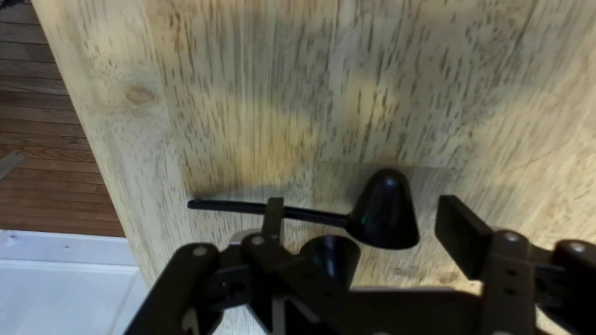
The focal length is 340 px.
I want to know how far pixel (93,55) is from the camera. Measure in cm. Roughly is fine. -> About 13 centimetres.
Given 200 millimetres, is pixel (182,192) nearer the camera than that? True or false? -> True.
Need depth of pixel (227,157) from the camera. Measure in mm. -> About 156 millimetres.
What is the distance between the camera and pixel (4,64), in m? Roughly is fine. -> About 1.05 metres.
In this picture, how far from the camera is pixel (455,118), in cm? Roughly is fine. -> About 14 centimetres.
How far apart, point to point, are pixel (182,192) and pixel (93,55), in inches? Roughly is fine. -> About 3 inches.
